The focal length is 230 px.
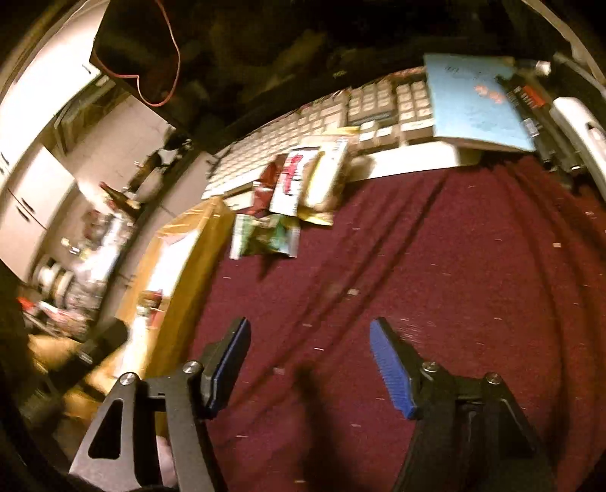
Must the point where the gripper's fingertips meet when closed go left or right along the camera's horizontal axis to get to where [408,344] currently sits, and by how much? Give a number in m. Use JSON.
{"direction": "right", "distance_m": 0.040}

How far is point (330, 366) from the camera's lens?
12.9 centimetres

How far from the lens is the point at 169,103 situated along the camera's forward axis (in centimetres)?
32.3

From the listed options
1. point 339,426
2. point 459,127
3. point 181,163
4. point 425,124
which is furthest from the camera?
point 181,163

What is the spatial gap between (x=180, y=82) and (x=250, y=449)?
0.510 metres

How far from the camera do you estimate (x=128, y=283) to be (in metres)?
0.824

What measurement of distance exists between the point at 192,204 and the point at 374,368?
1197 millimetres

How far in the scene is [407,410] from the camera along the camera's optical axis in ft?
0.191

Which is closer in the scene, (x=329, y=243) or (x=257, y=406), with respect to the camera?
(x=257, y=406)

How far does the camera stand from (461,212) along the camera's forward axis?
0.436 ft

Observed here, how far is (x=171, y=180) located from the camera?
967 millimetres

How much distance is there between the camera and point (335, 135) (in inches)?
7.80

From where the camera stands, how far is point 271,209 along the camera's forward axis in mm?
229

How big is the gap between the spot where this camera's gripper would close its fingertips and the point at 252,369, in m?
0.070

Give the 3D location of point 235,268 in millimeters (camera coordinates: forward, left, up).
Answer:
(244, 79, -10)

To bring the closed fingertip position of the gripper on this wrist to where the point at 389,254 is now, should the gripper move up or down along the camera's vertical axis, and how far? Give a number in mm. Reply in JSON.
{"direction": "up", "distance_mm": 40}

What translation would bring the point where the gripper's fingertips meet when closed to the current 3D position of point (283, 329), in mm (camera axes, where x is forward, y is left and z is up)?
(35, 19, -14)

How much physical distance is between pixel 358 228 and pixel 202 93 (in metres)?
0.373

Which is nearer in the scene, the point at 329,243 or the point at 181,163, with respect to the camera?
the point at 329,243

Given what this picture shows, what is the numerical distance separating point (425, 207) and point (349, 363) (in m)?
0.120

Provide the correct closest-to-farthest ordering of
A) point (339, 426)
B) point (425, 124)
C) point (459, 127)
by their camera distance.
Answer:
point (339, 426)
point (459, 127)
point (425, 124)

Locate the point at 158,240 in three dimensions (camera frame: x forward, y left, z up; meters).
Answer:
(0.402, 0.305, 0.039)

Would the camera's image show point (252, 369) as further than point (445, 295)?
Yes

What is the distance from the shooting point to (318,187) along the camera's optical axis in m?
0.200

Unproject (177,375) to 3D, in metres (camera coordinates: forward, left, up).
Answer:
(0.066, 0.046, -0.041)

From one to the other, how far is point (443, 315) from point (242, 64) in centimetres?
39.0

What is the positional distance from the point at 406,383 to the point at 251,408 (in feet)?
0.401
